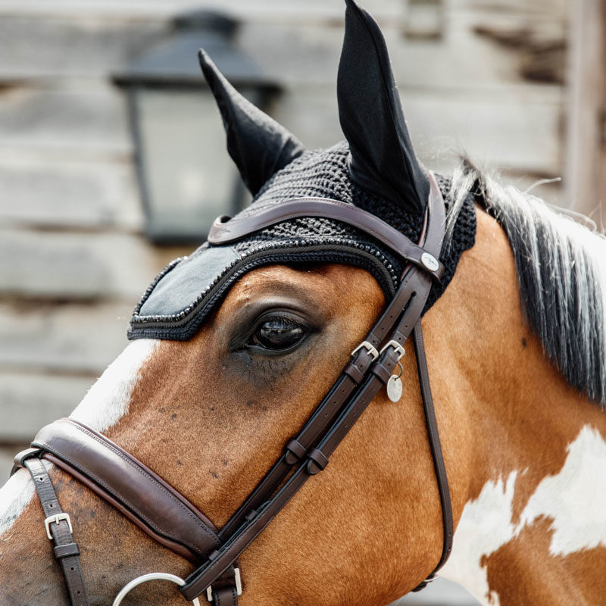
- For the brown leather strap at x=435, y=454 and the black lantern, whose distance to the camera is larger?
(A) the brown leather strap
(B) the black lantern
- B
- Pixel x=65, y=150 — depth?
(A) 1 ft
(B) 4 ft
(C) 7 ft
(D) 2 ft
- C
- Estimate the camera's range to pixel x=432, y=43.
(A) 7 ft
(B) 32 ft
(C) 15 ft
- A
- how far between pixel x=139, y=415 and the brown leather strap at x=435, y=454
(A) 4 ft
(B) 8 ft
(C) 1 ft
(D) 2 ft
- C
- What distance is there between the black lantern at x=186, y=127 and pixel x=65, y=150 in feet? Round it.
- 1 ft
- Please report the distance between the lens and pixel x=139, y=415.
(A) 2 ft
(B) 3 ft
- B
